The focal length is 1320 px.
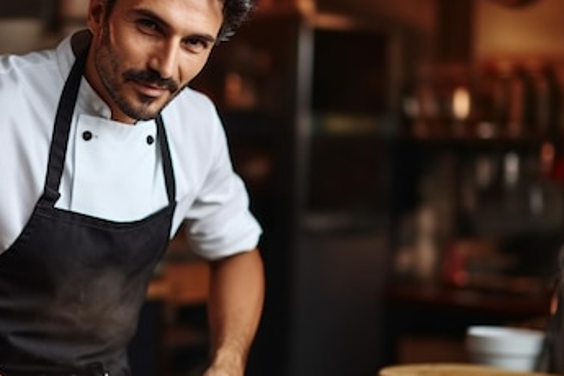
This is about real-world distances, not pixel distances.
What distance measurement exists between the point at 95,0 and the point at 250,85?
15.8 ft

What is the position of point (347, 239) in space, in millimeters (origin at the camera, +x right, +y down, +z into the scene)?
(374, 296, 7616)

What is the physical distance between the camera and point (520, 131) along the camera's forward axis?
744 cm

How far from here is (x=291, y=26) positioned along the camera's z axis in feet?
24.1

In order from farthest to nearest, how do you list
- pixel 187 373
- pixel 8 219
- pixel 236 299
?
pixel 187 373 → pixel 236 299 → pixel 8 219

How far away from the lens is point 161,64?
2.49m

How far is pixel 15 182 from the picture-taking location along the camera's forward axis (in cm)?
263

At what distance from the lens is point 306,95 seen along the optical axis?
735 centimetres

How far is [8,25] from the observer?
19.1 feet

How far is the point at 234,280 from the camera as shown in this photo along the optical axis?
313cm

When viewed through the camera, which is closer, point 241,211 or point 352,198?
point 241,211

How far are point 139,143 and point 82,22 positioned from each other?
132 inches

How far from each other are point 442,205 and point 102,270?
540 centimetres

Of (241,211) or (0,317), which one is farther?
(241,211)

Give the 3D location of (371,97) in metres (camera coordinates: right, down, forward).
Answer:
(0.52, -0.53, 7.78)

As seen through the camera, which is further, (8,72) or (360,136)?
(360,136)

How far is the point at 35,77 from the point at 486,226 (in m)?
5.27

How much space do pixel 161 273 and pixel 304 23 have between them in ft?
7.51

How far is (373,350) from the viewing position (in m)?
7.78

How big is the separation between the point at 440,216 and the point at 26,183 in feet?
18.3

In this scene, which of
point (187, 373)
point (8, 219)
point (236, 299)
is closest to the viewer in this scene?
point (8, 219)

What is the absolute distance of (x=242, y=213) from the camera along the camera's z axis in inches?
126

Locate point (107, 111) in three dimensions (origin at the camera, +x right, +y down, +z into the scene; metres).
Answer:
(-0.37, -0.16, 2.76)
